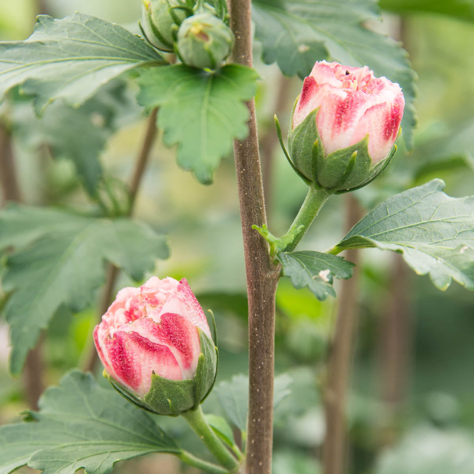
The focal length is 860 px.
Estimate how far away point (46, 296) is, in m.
0.360
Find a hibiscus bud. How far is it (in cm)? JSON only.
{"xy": [158, 346], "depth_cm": 25.4}
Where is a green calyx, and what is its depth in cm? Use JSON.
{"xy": [332, 163], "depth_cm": 25.4}
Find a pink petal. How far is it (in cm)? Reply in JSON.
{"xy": [172, 338], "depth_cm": 25.5}
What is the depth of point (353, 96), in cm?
25.1
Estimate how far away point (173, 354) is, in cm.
25.6
